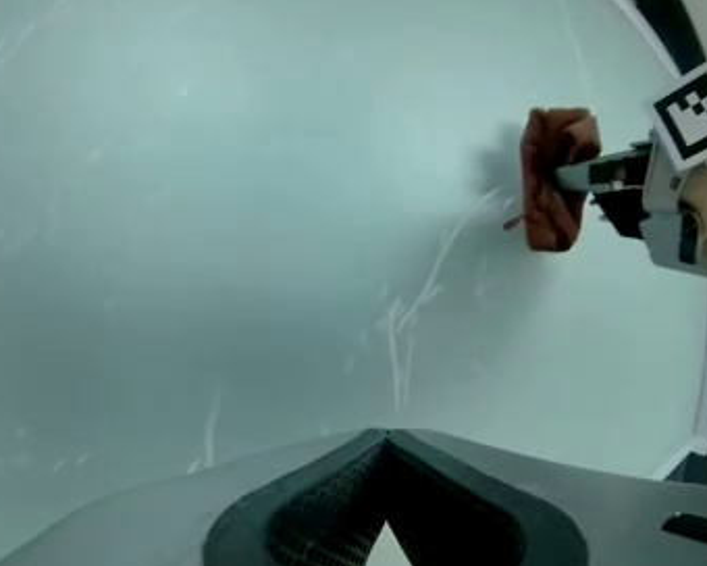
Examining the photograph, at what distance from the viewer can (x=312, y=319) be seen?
0.22m

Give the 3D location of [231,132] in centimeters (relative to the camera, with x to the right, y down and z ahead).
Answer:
(-8.4, -10.3, 19.7)

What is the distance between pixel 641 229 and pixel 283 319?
0.31 meters

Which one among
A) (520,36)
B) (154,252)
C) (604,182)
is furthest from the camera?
(520,36)

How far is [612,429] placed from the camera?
1.203 ft

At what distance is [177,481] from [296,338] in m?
0.13

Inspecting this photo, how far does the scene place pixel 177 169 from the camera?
185 millimetres

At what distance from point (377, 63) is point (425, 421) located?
12.16 inches

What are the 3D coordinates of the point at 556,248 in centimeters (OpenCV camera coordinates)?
(21.0, -3.6, 28.8)

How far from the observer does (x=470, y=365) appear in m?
0.27

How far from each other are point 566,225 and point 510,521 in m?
0.31

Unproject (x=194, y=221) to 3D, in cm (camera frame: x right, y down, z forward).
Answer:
(-10.2, -3.9, 19.0)

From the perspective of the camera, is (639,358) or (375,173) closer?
(375,173)

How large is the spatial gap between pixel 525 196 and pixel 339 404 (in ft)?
0.88

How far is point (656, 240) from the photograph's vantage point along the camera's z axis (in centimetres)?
20.3

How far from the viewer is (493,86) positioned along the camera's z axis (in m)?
0.28

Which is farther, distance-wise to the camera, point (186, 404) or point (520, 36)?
point (520, 36)

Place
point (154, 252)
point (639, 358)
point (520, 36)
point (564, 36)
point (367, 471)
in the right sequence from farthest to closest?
1. point (639, 358)
2. point (564, 36)
3. point (520, 36)
4. point (154, 252)
5. point (367, 471)

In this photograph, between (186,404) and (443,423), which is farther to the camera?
(443,423)

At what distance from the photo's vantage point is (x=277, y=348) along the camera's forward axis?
0.21m

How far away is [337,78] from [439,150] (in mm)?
106

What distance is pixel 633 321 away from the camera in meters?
0.39

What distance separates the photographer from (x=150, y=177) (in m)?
0.18
